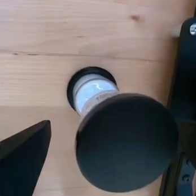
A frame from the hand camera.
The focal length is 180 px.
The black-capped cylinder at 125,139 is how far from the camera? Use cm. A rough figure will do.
The camera is 8 centimetres from the black-capped cylinder at 125,139.

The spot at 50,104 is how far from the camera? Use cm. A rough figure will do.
The camera is 17 centimetres from the spot at 50,104.

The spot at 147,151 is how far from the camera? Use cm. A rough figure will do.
The camera is 8 centimetres from the spot at 147,151.

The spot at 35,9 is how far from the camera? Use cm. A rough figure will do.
The camera is 14 centimetres from the spot at 35,9.

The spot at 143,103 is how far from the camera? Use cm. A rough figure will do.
The camera is 8 centimetres from the spot at 143,103.

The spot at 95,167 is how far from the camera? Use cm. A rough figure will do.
The camera is 8 centimetres from the spot at 95,167.

